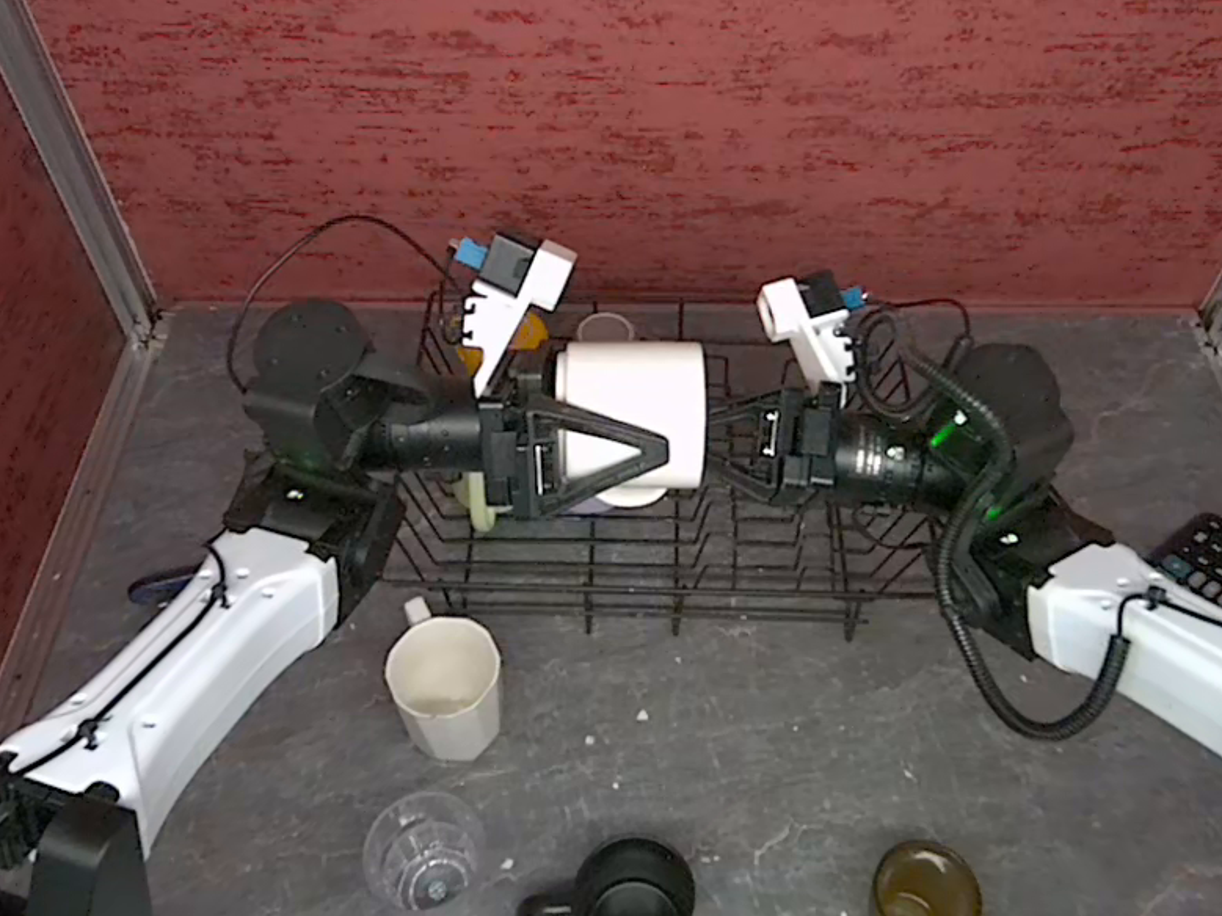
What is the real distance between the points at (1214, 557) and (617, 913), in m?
0.618
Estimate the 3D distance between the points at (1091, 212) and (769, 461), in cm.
68.2
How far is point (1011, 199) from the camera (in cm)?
116.2
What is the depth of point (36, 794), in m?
0.452
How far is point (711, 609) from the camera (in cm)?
100.5
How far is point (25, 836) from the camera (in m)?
0.469
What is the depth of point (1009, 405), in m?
0.611
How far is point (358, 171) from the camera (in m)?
1.132
